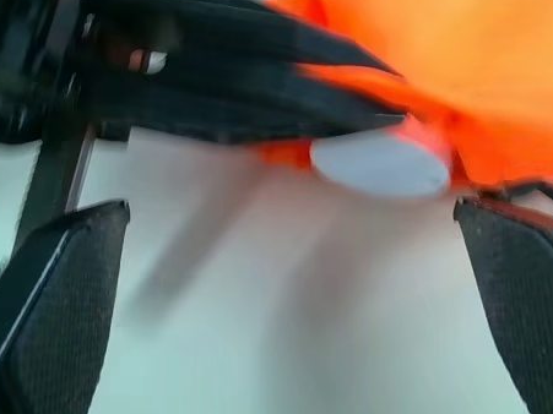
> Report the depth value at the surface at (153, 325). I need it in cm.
about 14.8 cm
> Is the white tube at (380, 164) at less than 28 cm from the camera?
yes
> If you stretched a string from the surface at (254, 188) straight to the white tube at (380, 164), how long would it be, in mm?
about 55 mm
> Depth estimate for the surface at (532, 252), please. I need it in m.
about 0.077 m
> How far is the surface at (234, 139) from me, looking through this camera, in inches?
about 4.0 in
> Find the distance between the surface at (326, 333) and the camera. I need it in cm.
about 14.0 cm
